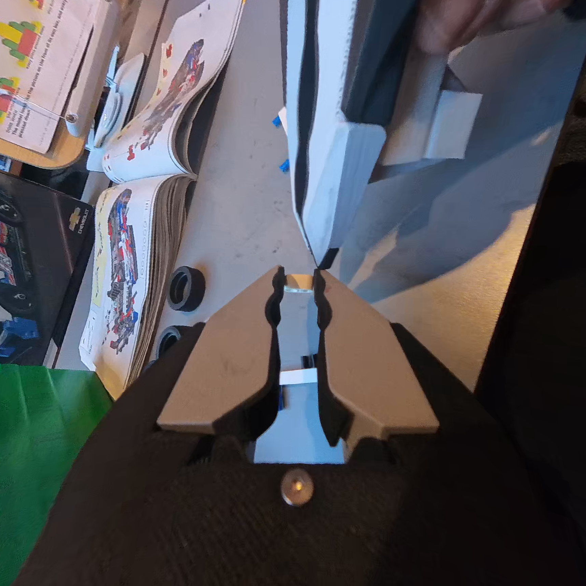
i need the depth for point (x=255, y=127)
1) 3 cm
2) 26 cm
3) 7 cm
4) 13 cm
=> 2) 26 cm
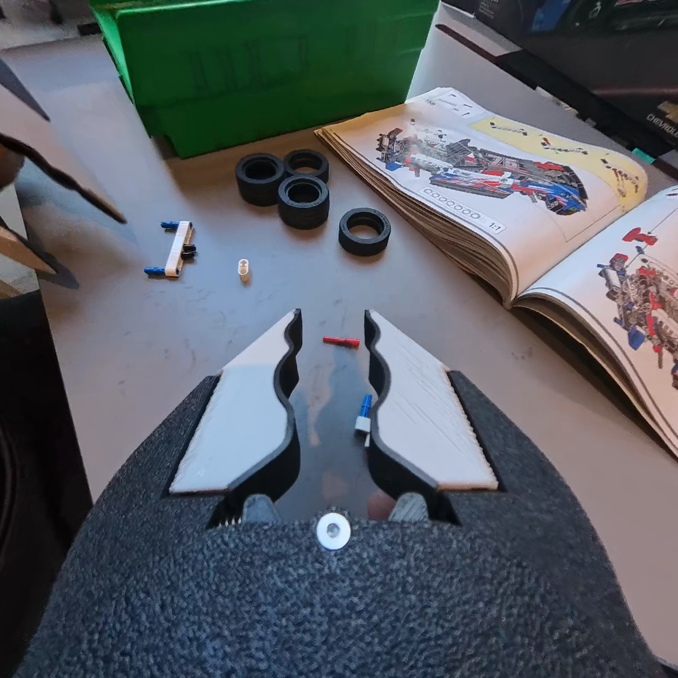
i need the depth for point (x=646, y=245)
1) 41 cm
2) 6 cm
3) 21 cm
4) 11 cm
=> 3) 21 cm
